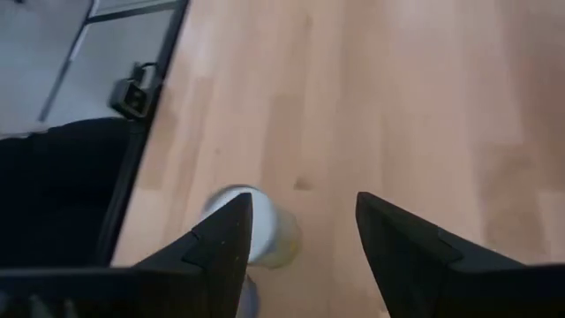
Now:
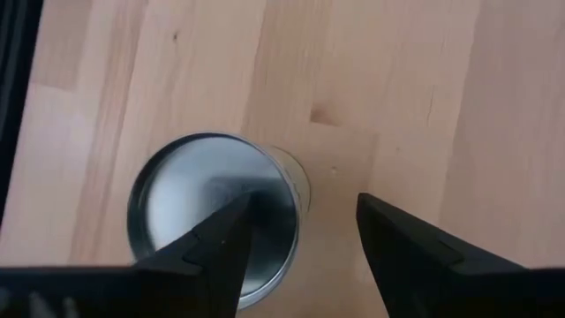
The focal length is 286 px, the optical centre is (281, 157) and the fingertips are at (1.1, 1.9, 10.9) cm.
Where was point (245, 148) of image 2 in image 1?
[257, 193]
